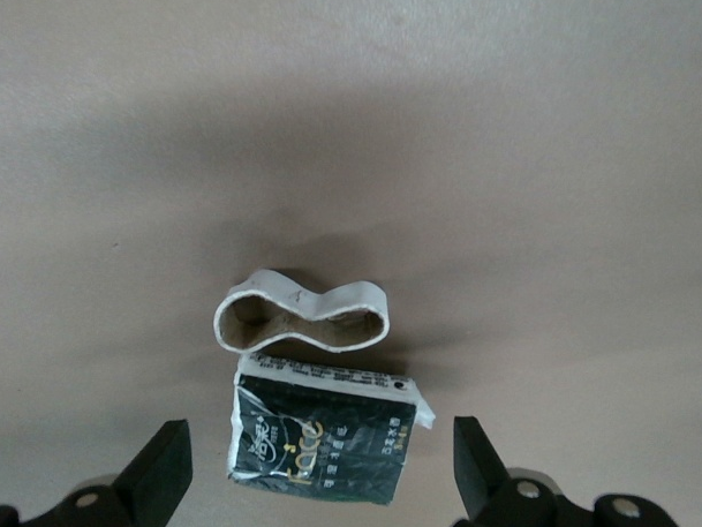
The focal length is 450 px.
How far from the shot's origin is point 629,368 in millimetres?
195

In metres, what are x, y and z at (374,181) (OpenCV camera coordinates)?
(0.009, -0.030, 0.166)

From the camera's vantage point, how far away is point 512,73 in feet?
0.490

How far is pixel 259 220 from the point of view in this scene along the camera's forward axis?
174 mm

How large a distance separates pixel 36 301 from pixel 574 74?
231 millimetres

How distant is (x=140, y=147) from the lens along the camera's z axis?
0.538ft

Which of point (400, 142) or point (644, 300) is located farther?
point (644, 300)

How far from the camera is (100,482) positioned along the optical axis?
0.223 metres

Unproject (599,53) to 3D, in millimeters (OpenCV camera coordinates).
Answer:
(82, -69, 146)

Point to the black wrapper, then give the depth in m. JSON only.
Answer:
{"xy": [323, 433], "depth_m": 0.180}

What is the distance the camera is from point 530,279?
0.590 ft

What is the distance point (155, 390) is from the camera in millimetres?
209

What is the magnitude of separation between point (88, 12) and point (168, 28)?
27mm

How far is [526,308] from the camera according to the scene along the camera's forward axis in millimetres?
185

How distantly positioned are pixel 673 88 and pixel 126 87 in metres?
0.188

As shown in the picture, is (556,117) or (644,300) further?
(644,300)

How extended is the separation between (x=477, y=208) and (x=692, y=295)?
9.8 cm

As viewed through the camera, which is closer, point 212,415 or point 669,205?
point 669,205
